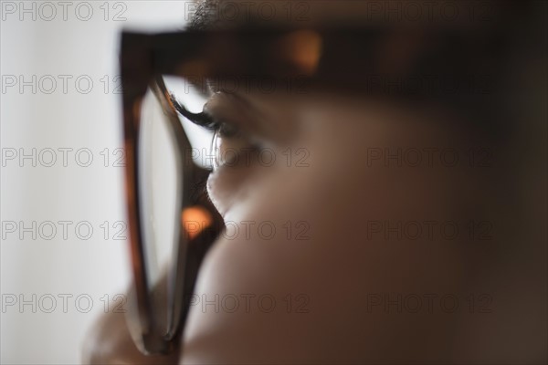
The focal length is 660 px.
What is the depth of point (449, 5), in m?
0.095
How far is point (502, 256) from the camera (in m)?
0.094
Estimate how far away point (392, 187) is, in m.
0.094
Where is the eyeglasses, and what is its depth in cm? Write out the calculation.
Location: (170, 149)
Opposite edges: (129, 321), (321, 31)
Size in pixels = √((321 - 129)² + (321 - 31)²) = 348 px
True size ≈ 5.2 cm
Distance = focal length · true size / size in pixels = 660 · 5.2 / 348 = 9.9 cm
